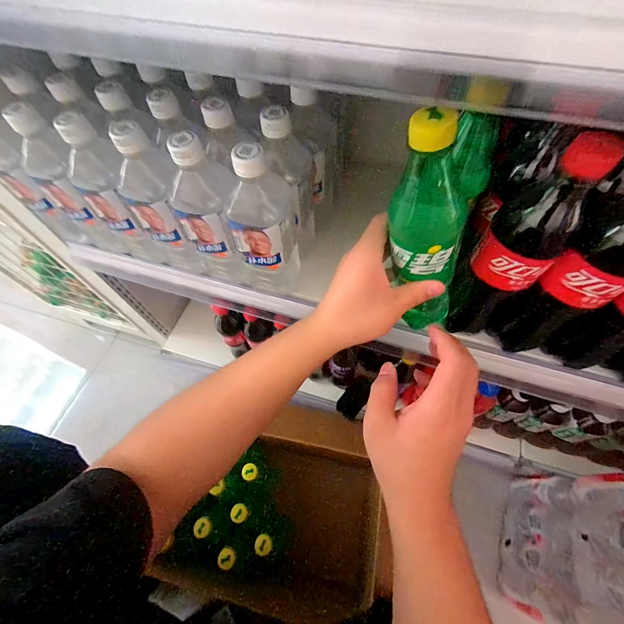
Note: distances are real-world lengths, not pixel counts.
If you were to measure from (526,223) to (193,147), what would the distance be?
295 millimetres

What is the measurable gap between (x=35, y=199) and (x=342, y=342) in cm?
43.1

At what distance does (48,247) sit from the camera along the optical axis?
55.5 cm

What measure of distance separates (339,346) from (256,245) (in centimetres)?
14.2

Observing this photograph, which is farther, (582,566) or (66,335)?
(66,335)

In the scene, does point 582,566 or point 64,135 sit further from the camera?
point 582,566

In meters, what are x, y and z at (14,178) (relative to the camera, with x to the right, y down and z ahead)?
(-0.347, -0.156, 0.364)

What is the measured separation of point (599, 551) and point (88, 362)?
4.510 feet

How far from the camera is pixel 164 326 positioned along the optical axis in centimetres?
85.1

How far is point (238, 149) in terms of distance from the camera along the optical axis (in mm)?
276

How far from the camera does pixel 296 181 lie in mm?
348

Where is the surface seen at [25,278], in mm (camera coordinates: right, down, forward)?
(-737, -87, 801)

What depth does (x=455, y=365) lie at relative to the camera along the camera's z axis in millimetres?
252

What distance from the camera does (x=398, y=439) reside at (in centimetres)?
25.2

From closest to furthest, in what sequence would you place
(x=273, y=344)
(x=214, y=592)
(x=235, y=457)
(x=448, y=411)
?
(x=448, y=411) → (x=273, y=344) → (x=235, y=457) → (x=214, y=592)

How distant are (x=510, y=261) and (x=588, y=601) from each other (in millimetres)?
576

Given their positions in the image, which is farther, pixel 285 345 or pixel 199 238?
pixel 199 238

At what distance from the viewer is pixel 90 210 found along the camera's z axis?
391 millimetres

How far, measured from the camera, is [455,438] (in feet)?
0.810

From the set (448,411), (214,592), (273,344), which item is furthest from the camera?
(214,592)

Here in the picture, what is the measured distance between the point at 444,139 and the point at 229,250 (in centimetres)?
25.9

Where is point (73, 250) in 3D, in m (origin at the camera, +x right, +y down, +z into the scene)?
(-0.413, -0.106, 0.540)

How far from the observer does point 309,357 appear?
0.305 metres
